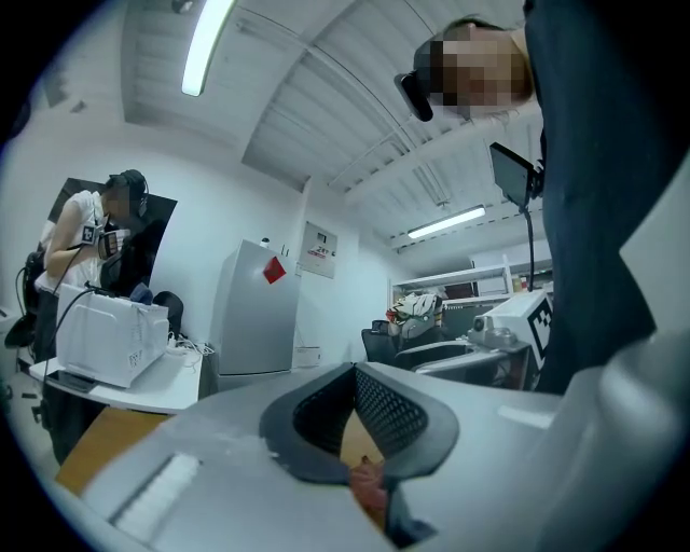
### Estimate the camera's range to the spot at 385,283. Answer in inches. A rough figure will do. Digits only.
103

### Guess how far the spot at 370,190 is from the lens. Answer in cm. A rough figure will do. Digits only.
195

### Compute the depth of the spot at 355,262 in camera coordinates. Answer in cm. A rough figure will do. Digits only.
222

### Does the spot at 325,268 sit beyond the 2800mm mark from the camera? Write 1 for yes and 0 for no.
0

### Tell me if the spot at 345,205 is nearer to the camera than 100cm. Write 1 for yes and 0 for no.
0

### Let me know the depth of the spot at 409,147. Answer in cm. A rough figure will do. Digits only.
140

